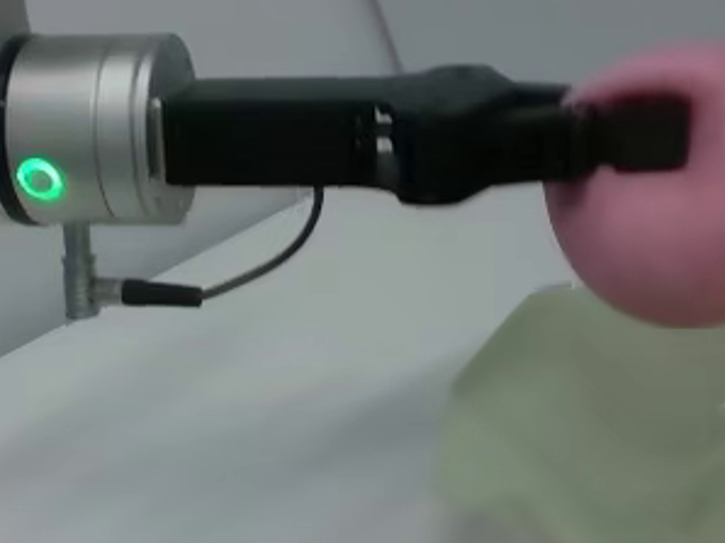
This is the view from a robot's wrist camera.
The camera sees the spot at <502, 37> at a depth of 79.6cm.
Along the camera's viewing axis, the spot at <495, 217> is 75.6cm out.
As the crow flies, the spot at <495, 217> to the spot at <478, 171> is 37.0cm.
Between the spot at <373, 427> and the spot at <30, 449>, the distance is 18.9cm.
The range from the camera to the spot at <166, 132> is 40.8cm.
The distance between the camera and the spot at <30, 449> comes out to 68.2cm.
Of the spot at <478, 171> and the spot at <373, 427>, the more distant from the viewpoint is the spot at <373, 427>.
